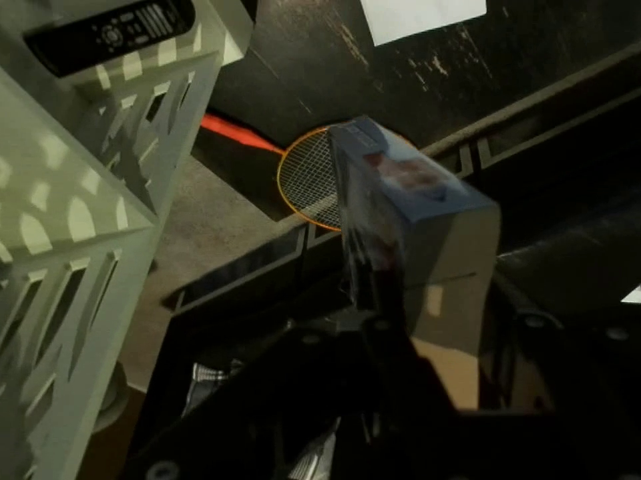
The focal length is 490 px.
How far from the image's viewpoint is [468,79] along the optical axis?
2.511 feet

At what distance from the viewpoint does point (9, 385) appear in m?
0.420

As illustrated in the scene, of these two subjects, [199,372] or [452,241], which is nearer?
[452,241]

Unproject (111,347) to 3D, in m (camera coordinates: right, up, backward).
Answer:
(-0.167, -0.086, -0.400)

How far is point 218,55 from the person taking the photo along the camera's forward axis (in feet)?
2.201

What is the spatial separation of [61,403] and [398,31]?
0.628 meters

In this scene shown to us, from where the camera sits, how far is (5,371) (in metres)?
0.434

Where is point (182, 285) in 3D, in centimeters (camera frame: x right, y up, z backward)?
(-55.1, -18.1, -199.7)

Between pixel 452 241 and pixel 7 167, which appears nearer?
pixel 452 241

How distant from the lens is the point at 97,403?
378 millimetres

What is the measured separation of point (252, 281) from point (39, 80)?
3.295ft

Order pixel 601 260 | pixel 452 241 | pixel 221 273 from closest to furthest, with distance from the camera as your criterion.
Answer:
pixel 452 241, pixel 601 260, pixel 221 273

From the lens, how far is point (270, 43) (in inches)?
29.61

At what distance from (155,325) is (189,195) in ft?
2.736

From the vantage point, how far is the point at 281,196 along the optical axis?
1.008 metres

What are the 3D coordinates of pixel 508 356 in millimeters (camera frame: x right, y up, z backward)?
(51, -32, -131)

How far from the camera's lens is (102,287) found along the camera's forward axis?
462 millimetres

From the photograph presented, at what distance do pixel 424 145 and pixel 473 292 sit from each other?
768 millimetres

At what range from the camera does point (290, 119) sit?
33.73 inches

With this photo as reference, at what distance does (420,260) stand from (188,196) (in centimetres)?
157.9

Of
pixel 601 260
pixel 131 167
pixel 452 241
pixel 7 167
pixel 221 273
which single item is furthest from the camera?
pixel 221 273

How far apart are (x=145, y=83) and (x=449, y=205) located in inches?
25.61

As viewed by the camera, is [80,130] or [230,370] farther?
[230,370]
